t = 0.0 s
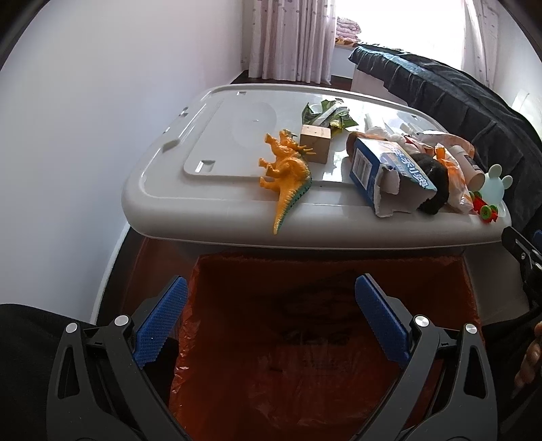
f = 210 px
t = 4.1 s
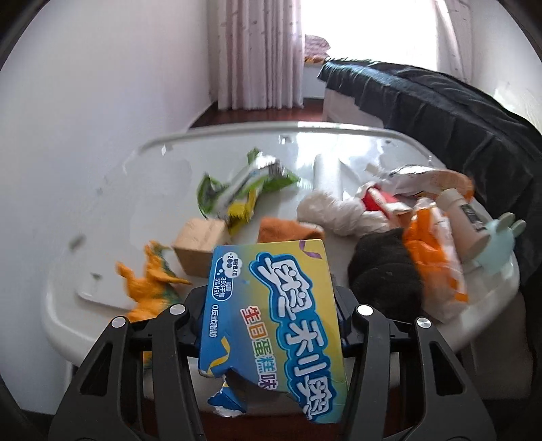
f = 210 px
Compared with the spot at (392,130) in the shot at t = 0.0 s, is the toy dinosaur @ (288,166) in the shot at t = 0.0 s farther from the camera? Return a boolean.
false
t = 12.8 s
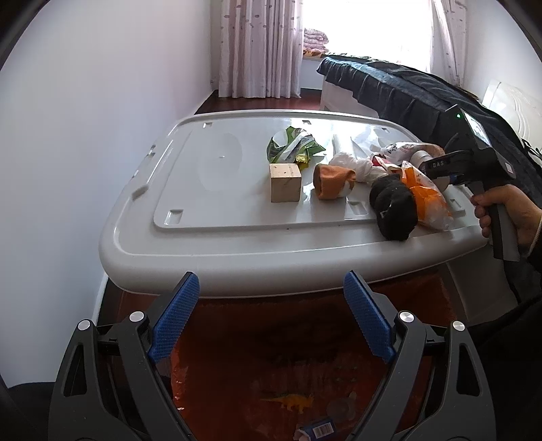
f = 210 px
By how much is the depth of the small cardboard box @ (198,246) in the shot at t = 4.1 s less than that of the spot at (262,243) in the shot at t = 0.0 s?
3.9 cm
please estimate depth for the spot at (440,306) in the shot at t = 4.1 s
approximately 10.5 cm
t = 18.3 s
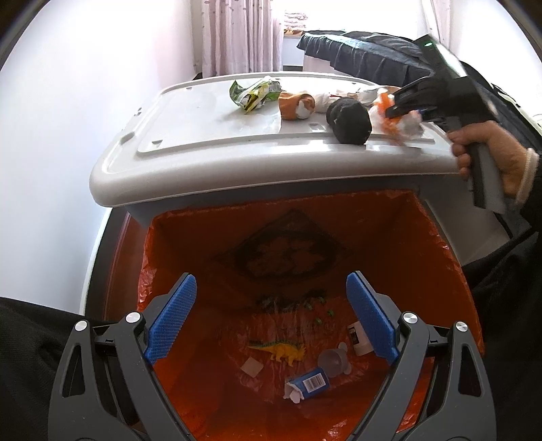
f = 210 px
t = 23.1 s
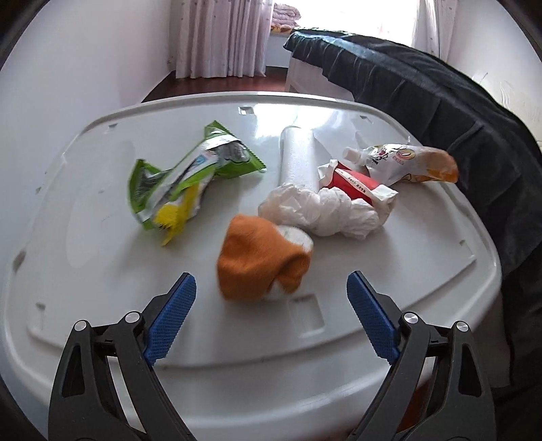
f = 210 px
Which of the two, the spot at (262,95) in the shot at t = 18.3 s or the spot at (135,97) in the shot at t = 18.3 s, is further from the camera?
the spot at (135,97) in the shot at t = 18.3 s
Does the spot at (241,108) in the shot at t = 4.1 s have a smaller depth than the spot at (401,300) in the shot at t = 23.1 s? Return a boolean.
false
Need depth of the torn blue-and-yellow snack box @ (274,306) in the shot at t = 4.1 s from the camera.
approximately 7.6 cm
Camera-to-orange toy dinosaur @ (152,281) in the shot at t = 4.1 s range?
approximately 12.4 cm
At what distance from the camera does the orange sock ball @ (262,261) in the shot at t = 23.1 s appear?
approximately 9.9 cm
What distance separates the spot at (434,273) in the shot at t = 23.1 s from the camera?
approximately 15.0 cm
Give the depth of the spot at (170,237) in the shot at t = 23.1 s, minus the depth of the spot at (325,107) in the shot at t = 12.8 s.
-122.7 cm
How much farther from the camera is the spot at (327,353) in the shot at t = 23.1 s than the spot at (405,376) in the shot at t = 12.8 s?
7.0 cm
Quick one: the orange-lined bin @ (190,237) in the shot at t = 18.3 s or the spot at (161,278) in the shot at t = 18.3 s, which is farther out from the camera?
the orange-lined bin @ (190,237) in the shot at t = 18.3 s
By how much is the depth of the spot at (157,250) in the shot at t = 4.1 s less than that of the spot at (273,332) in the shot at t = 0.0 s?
24.1 cm
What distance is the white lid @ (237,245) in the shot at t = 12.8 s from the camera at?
approximately 20.7 cm
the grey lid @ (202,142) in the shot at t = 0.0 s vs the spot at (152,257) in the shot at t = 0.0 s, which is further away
the spot at (152,257) in the shot at t = 0.0 s
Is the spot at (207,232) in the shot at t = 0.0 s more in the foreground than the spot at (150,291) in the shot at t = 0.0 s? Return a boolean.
true
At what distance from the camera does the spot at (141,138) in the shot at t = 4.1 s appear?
approximately 69.3 cm
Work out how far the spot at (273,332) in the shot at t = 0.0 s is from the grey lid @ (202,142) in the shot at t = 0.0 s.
approximately 37.0 cm
